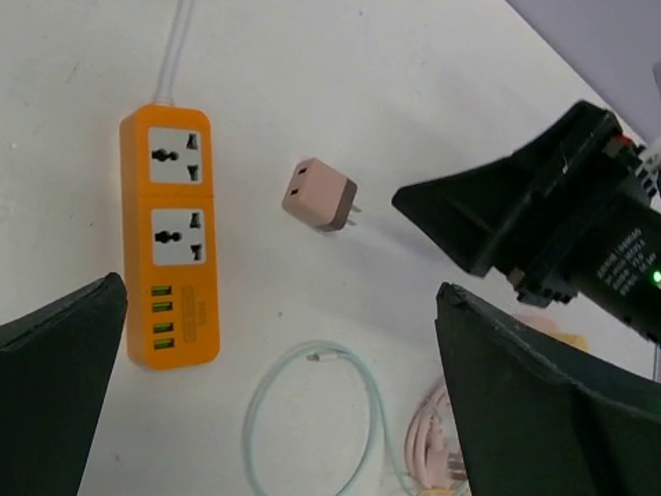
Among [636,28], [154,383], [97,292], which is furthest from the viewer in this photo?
[636,28]

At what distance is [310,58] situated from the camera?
0.43 meters

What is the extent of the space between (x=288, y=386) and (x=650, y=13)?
0.53 metres

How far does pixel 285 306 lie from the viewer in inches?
15.89

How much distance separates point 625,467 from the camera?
0.216 ft

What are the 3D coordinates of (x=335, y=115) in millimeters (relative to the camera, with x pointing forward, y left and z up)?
(443, -4, 109)

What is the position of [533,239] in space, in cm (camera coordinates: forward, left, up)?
(28.4, -10.4, 0.5)

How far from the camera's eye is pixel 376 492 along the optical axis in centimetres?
44.8

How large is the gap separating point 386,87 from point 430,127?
0.06 m

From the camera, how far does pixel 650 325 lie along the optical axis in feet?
0.87

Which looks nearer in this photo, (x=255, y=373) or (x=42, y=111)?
(x=42, y=111)

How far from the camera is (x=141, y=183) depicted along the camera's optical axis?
311 mm

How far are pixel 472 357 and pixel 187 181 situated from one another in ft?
0.81

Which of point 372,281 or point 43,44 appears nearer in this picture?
point 43,44

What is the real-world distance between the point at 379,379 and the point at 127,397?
8.25 inches

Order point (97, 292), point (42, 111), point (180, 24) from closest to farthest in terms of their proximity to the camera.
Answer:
point (97, 292) → point (42, 111) → point (180, 24)

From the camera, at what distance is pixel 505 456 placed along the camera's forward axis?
0.335 feet

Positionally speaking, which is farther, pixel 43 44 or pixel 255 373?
pixel 255 373

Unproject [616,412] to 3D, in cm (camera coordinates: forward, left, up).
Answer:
(6.9, -3.5, -2.0)

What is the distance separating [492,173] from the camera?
291 millimetres

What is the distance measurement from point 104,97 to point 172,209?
86 mm

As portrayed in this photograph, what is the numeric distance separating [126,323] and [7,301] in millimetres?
67

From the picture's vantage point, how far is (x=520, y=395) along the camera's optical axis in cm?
9.5
